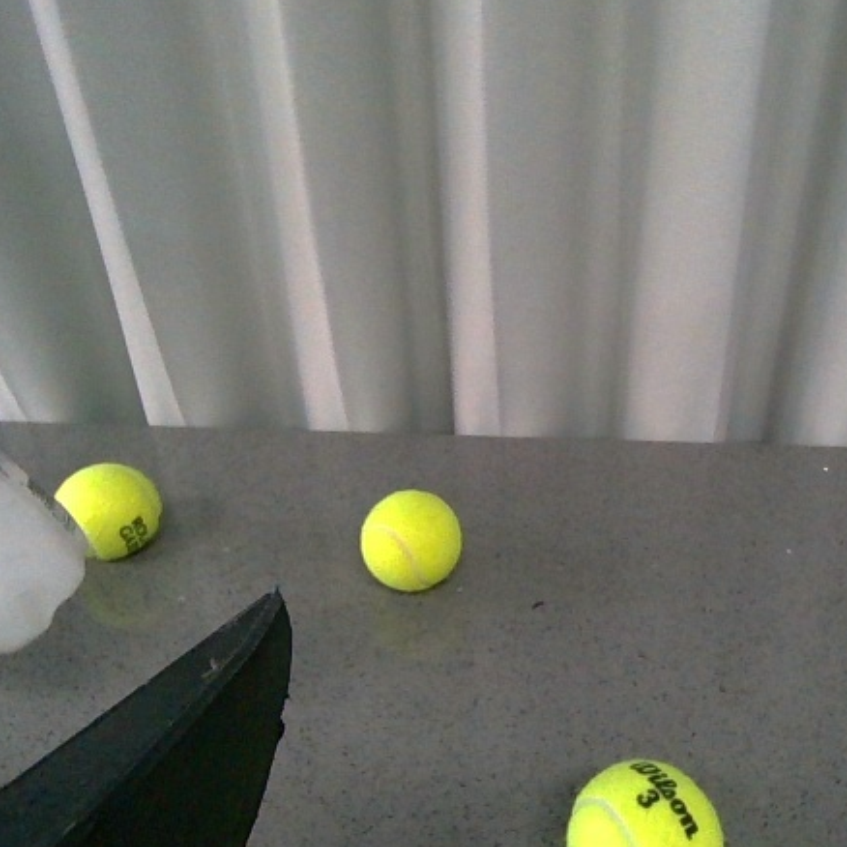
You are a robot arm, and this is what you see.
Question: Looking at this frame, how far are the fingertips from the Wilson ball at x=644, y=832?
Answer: 25.8 centimetres

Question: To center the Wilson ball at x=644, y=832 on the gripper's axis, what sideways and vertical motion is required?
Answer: 3.6 centimetres right and 22.6 centimetres down

